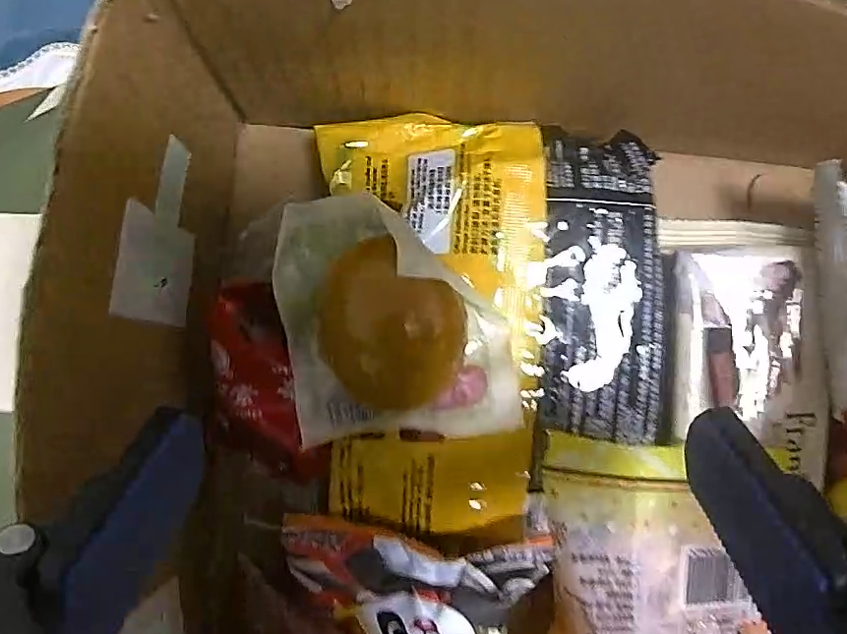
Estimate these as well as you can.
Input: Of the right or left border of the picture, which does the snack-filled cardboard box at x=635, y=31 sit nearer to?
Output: Right
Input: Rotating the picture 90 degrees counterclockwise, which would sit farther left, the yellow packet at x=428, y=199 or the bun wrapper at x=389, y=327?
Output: The yellow packet
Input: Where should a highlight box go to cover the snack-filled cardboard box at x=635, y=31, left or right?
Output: Right
